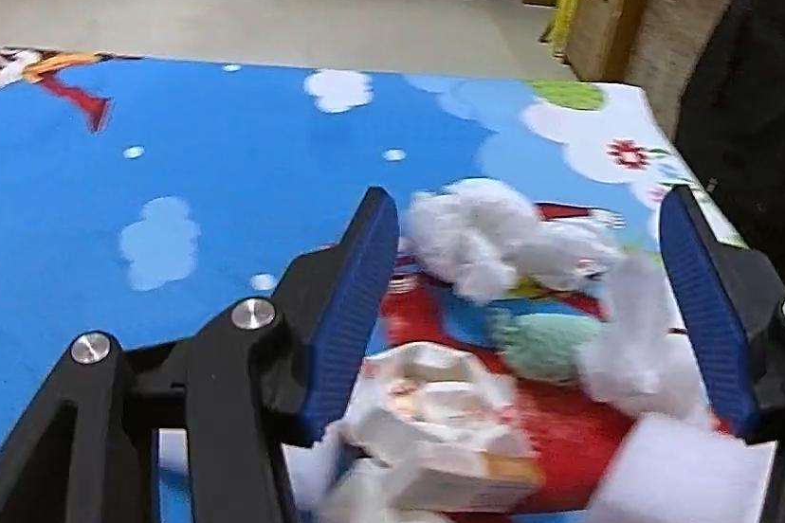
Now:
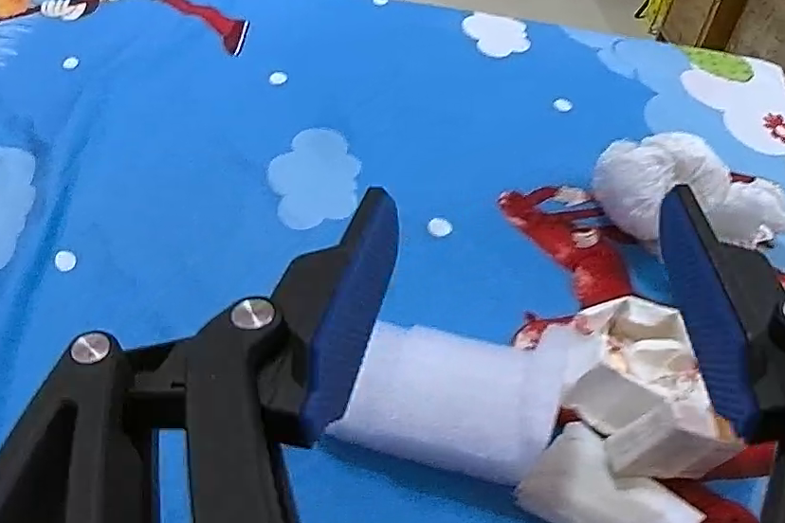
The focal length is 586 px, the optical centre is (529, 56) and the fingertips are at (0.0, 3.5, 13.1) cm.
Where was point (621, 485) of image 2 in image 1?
[401, 518]
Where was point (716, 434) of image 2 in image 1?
[485, 473]
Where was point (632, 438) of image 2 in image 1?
[396, 477]
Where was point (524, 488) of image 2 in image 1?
[321, 516]
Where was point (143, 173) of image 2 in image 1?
[21, 248]
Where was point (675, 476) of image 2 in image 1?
[464, 510]
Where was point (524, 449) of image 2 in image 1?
[324, 480]
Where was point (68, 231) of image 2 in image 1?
out of view
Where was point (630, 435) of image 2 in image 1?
[395, 474]
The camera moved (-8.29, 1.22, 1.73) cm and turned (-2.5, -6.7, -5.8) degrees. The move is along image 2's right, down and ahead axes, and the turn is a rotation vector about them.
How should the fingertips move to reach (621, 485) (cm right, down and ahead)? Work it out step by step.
In image 1: (401, 518)
Lens distortion: too large to triangulate
Depth by eye ≈ 17.3 cm
Right of the camera ≈ 3.4 cm
Down from the camera ≈ 16.0 cm
From the fingertips = (right, down, depth) - fingertips = (3.4, 16.0, 17.3) - (0.0, 3.5, 13.1) = (3.4, 12.5, 4.2) cm
Between the fingers? no
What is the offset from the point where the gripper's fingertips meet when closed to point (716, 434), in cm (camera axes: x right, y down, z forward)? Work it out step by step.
In image 1: (485, 473)
Lens distortion: too large to triangulate
Depth by eye ≈ 18.3 cm
Right of the camera ≈ 7.2 cm
Down from the camera ≈ 14.6 cm
From the fingertips = (right, down, depth) - fingertips = (7.2, 14.6, 18.3) - (0.0, 3.5, 13.1) = (7.2, 11.1, 5.2) cm
Between the fingers? no
